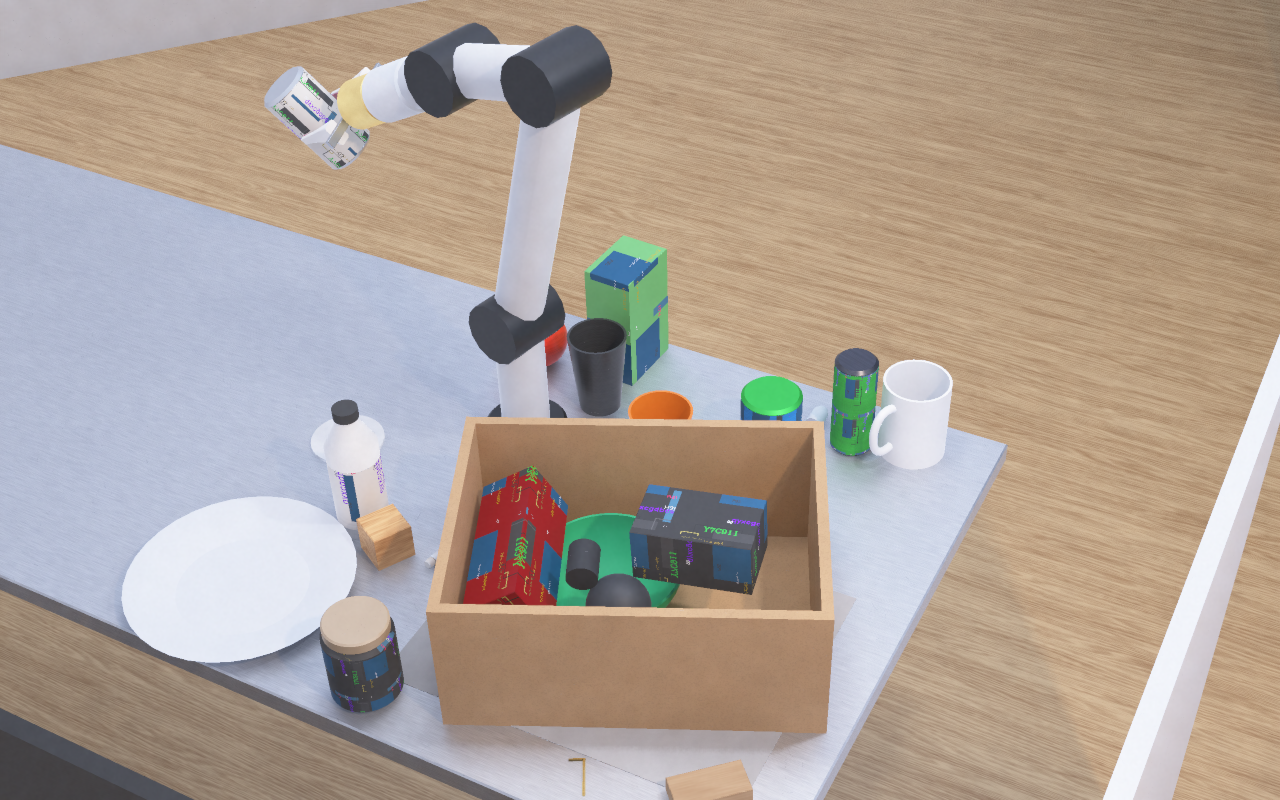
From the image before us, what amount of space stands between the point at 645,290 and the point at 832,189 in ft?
6.366

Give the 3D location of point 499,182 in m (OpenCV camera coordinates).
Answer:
(-0.342, -0.529, 4.019)

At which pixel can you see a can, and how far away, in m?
(311, 114), 1.996 m

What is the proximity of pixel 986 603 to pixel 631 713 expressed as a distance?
52.80 inches

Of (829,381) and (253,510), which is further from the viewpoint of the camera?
(829,381)

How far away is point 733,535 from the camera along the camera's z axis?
5.531 ft

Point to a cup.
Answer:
[598,364]

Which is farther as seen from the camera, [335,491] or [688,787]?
[335,491]

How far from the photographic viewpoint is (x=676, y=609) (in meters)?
1.617

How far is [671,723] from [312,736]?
3.822ft

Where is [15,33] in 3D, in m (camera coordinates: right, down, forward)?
(-1.679, -0.986, 4.440)

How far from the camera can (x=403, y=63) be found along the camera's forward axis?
1.858 m

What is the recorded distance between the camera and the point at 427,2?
479.6cm

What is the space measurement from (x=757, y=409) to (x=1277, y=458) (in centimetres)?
163.7

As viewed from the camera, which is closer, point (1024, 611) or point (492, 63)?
point (492, 63)

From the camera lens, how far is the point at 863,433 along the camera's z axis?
201.7 centimetres

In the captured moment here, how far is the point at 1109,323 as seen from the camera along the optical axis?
3.515 meters

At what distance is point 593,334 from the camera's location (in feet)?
6.906

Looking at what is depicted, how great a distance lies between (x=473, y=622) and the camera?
5.346 ft
